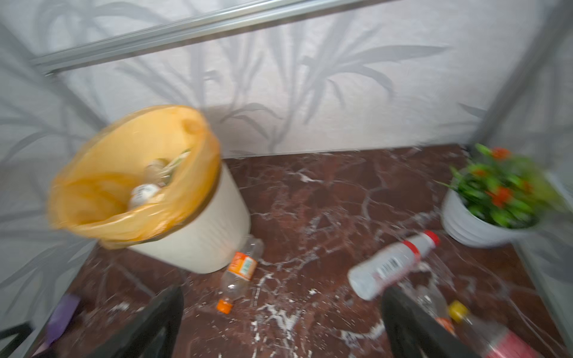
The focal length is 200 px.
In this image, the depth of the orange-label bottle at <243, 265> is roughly 45.1 centimetres.
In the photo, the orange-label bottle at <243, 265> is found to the left of the gripper.
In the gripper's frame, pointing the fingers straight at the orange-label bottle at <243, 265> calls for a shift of 8.4 centimetres left and 27.3 centimetres down.
